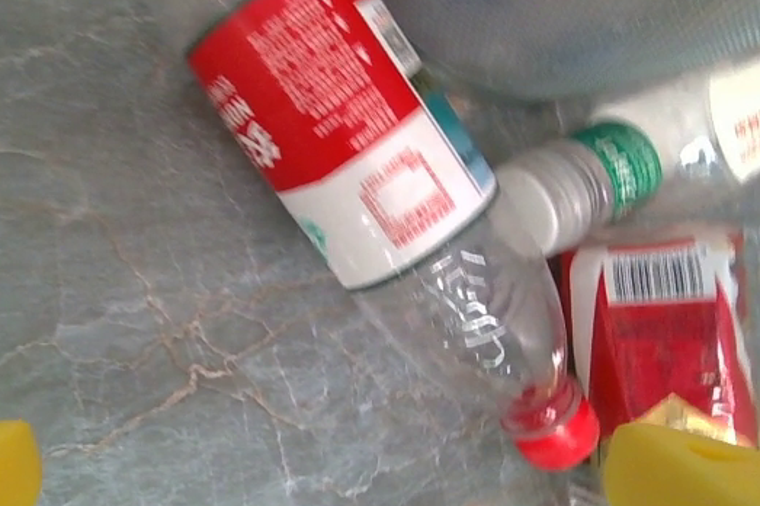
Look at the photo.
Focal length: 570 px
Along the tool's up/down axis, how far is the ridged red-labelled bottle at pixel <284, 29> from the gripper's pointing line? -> 55 millimeters up
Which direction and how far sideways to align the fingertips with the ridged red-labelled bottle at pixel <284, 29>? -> 11 millimeters to the left
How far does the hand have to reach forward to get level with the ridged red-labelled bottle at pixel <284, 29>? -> 96 millimeters
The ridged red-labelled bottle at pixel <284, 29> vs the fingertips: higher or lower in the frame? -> higher
